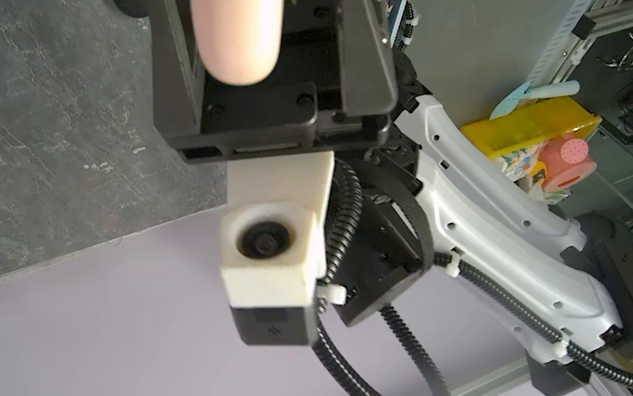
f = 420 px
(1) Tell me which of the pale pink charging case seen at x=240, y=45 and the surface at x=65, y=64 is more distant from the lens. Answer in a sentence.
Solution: The farther one is the surface at x=65, y=64.
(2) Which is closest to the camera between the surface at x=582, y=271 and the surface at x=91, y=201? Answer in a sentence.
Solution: The surface at x=582, y=271 is closer to the camera.
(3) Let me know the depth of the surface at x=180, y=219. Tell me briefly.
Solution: About 0.692 m.
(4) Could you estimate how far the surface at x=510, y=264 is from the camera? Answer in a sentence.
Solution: The surface at x=510, y=264 sits about 0.362 m away.
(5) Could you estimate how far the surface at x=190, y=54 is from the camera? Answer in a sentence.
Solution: I'd estimate 0.166 m.
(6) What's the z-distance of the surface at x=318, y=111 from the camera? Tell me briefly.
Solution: 0.184 m or so.
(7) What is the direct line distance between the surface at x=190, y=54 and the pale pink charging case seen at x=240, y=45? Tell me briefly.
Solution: About 0.087 m apart.
